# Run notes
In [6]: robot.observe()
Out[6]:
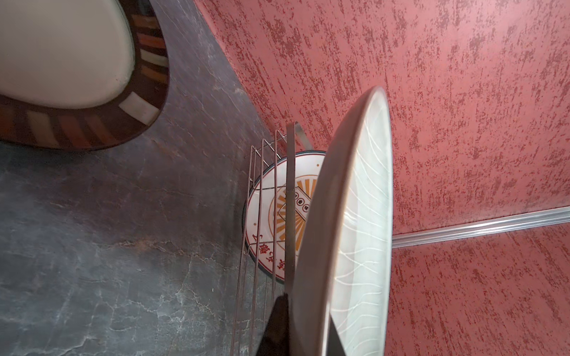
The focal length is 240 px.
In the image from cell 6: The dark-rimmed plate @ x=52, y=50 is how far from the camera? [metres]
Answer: Around 0.187 metres
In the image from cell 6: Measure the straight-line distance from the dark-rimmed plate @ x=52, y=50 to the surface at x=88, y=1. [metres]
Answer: Around 0.064 metres
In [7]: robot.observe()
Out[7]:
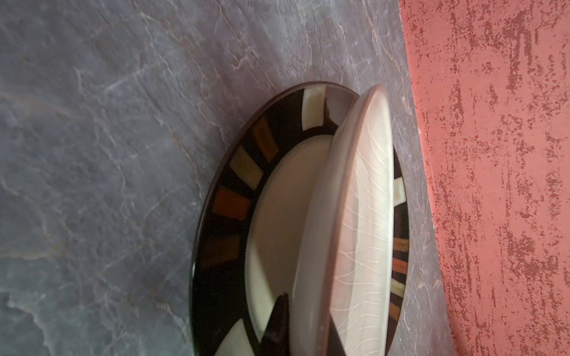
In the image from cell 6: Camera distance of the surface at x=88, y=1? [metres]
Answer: Around 0.218 metres
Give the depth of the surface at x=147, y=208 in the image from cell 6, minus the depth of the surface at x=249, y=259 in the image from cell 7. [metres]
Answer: 0.115 metres
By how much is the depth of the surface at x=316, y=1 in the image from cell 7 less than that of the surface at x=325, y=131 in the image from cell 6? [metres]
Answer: 0.386 metres
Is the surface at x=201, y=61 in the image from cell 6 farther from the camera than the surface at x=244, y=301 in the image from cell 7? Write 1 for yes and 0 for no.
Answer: 1
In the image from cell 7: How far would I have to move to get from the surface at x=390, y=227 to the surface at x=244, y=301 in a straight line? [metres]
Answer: Around 0.154 metres
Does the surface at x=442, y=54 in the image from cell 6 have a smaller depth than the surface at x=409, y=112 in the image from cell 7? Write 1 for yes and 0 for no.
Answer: 0
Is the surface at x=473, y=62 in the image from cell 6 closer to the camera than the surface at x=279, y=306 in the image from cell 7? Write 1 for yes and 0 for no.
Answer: 0
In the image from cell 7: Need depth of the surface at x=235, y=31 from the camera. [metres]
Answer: Around 0.148 metres
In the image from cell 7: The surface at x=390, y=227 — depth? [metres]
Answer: Around 0.224 metres
